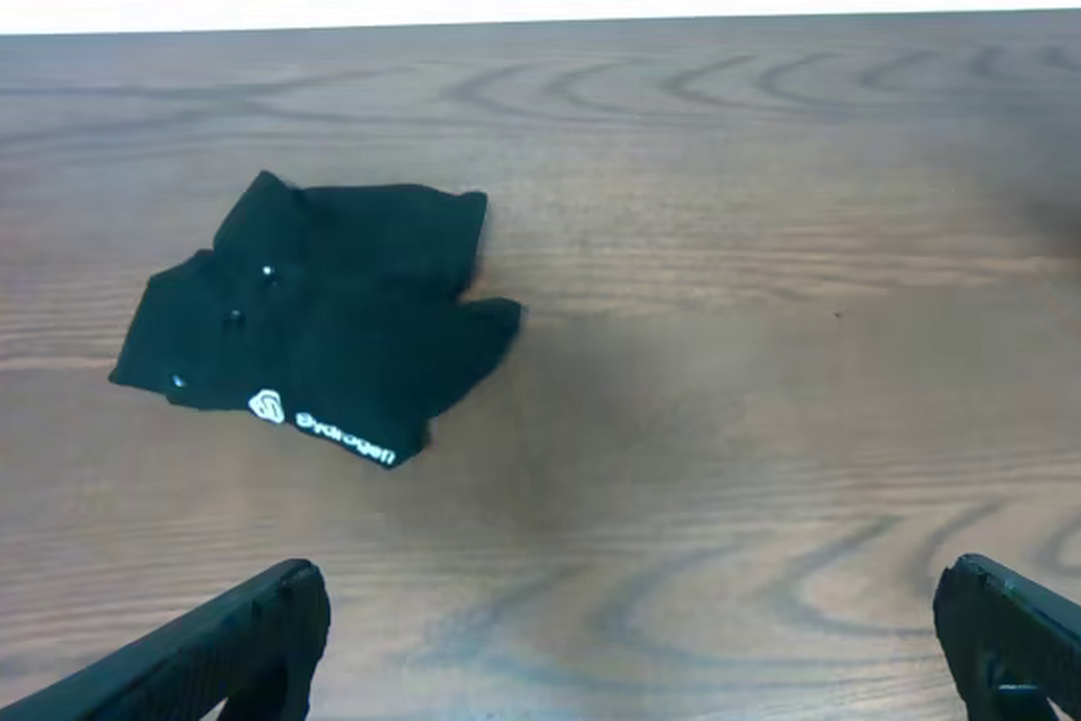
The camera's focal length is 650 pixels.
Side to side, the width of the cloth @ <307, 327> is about eight inches.
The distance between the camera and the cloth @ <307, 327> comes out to sixteen inches.
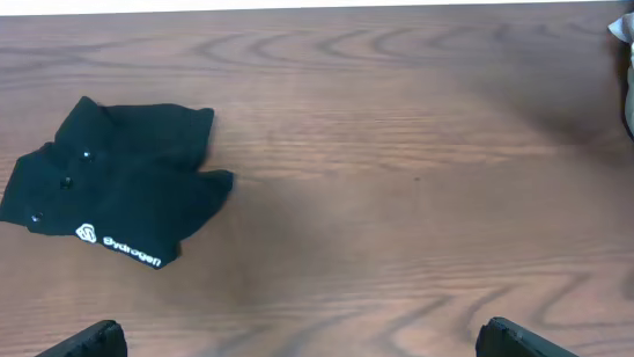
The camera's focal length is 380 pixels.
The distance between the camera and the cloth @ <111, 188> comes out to sixteen inches.
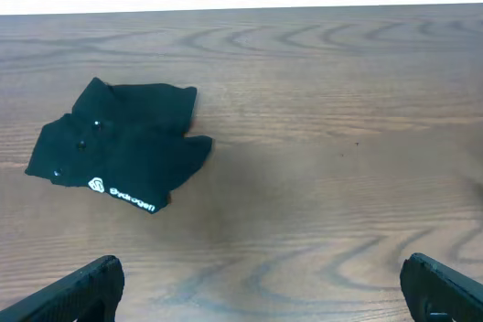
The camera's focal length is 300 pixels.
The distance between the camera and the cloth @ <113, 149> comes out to sixteen inches.
